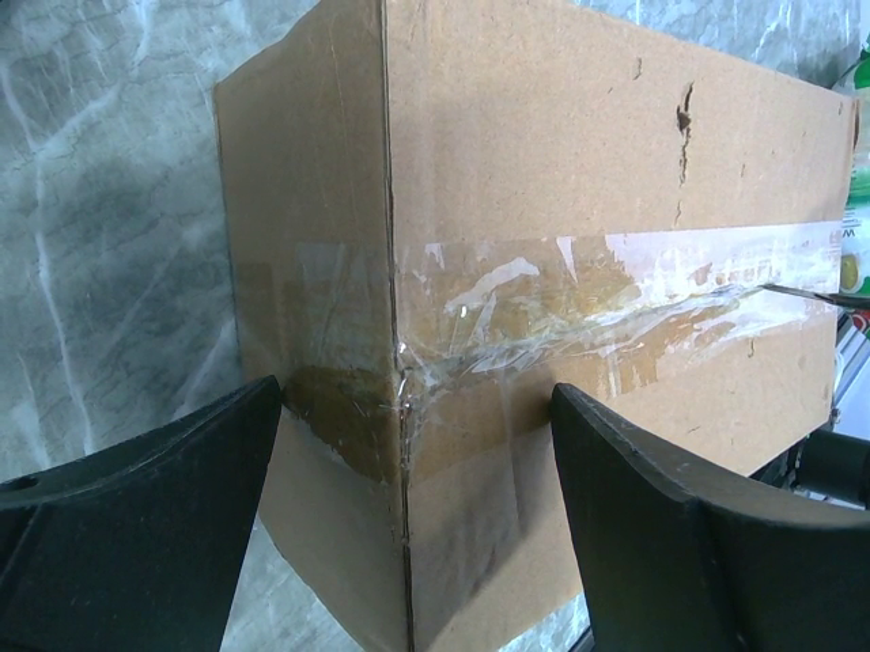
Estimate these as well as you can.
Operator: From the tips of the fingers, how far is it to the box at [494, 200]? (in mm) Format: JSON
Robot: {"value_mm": 58}
